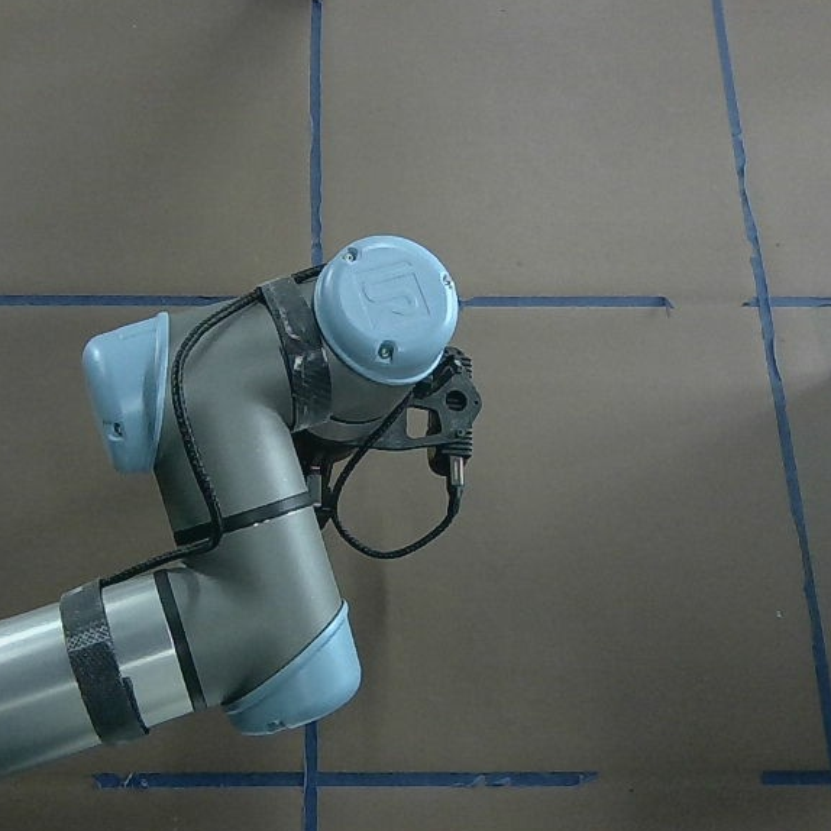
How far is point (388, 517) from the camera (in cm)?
82.8
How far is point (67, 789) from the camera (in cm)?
75.5
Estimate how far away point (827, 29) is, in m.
1.013
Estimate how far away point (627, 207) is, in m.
0.938
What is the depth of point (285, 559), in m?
0.507
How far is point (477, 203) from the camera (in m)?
0.938
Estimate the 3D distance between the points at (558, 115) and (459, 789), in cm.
62.4
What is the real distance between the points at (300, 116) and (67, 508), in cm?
43.4
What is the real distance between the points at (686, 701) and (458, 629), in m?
0.183
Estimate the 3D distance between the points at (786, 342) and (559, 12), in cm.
40.4
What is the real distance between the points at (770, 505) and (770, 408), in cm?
8.6
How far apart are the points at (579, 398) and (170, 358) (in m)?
0.463
